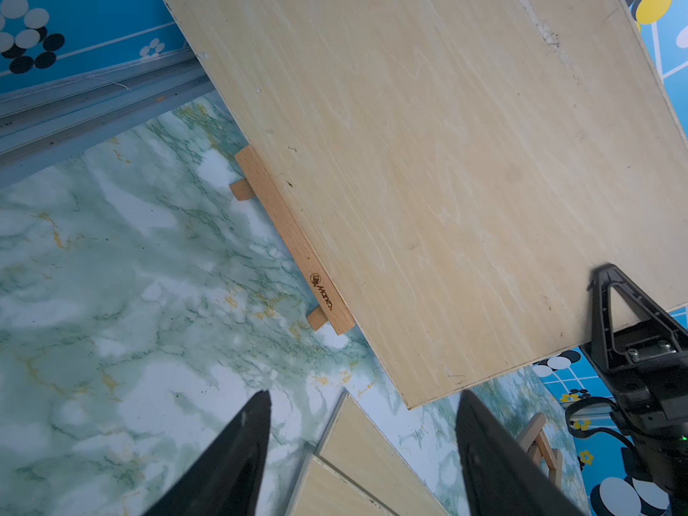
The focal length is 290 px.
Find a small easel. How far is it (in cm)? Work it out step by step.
Pixel: (289, 236)
Edge pixels: (235, 155), (339, 334)
Span in the image = sqrt((339 - 235)^2 + (334 - 155)^2) = 207 px
Physical span: about 20.2 cm
Depth = focal length * physical span / span in the image = 290 * 20.2 / 207 = 28.3 cm
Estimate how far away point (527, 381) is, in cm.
73.8
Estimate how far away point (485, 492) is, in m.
0.076
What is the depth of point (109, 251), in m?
0.218
